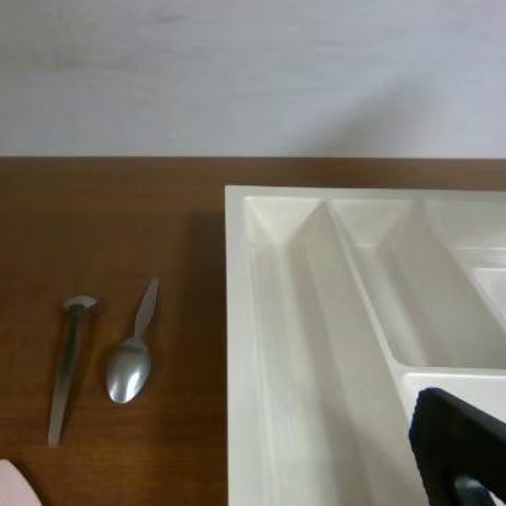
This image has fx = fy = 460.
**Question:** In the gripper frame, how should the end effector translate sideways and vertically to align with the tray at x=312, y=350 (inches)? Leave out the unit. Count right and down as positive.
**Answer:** 3.3, 5.5

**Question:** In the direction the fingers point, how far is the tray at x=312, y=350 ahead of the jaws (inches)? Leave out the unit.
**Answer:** 7.8

